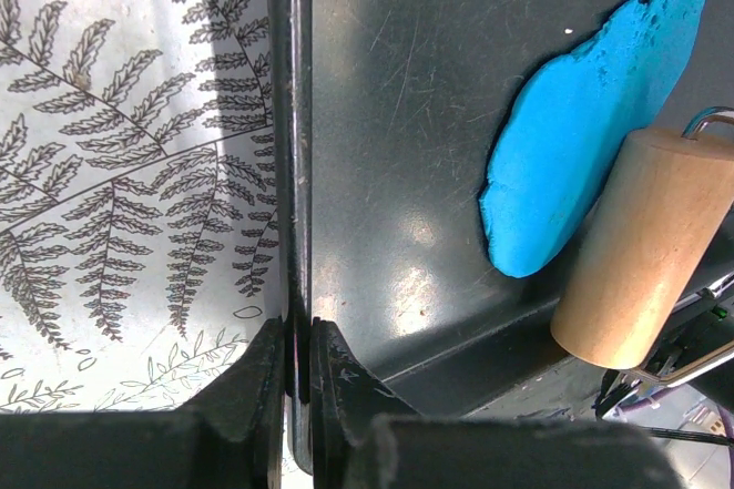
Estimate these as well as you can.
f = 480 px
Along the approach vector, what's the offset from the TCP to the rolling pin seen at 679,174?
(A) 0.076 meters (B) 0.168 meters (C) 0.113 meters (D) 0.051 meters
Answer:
(D) 0.051 meters
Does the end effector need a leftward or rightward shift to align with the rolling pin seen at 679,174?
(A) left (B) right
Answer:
(B) right
